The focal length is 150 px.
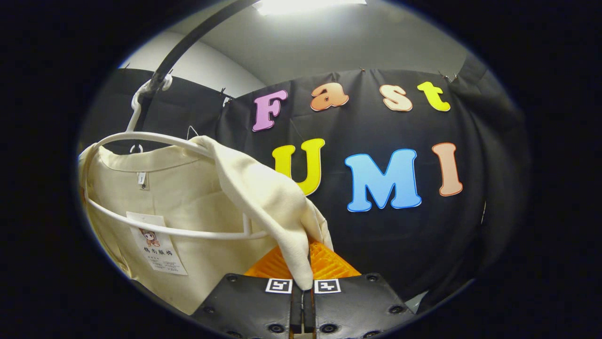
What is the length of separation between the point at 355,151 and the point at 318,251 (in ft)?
2.025

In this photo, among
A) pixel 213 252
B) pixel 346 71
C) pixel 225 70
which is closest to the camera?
pixel 213 252

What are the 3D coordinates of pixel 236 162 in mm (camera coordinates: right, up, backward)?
(-51, 9, -110)

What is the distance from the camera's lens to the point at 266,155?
82.8 centimetres

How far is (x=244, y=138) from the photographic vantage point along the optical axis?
0.925 metres

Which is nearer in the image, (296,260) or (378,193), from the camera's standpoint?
(296,260)

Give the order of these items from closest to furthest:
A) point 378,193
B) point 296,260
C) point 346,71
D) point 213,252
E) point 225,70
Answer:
point 296,260 < point 213,252 < point 378,193 < point 346,71 < point 225,70

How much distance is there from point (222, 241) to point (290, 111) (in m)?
0.876

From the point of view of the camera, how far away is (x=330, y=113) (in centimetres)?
74.1

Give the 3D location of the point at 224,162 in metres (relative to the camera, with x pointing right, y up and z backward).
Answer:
(-0.058, 0.009, -0.101)

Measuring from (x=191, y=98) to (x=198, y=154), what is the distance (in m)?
1.240

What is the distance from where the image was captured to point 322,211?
64.8 centimetres

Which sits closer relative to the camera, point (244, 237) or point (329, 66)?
point (244, 237)

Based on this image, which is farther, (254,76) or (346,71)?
(254,76)

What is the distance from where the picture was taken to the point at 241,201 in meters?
0.093

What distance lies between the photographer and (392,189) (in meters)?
0.560

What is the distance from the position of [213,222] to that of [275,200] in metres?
0.068

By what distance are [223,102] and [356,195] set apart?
52.81 inches

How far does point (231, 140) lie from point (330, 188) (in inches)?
30.72

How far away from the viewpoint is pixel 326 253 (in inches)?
4.11

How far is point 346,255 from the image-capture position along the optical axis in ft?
1.864

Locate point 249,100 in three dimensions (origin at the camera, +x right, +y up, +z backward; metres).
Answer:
(-0.417, 0.650, -1.002)

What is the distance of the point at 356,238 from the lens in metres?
0.574
